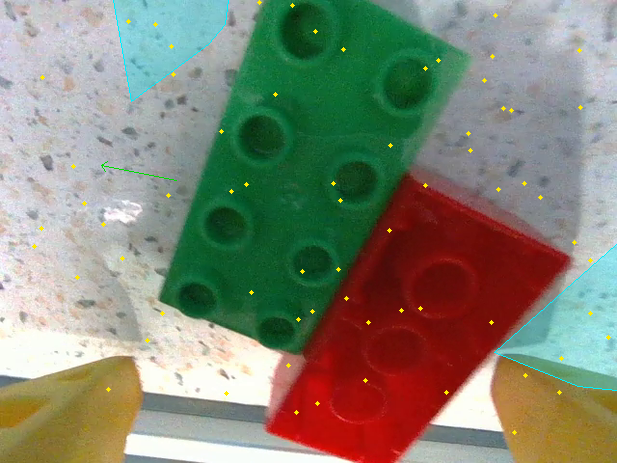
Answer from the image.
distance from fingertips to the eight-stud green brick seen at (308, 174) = 5.3 centimetres
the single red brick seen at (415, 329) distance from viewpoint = 7.4 centimetres
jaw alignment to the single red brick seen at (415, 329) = 1.9 centimetres right and 2.3 centimetres up
